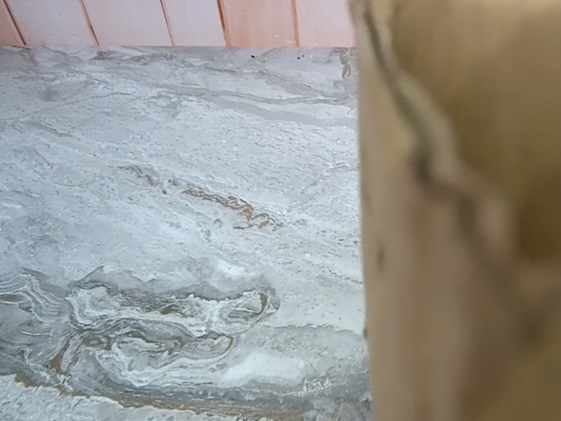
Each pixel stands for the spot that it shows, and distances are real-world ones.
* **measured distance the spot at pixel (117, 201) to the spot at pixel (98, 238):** 3 cm.
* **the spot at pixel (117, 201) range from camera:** 32 cm.
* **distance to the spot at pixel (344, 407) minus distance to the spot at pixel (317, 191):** -11 cm.
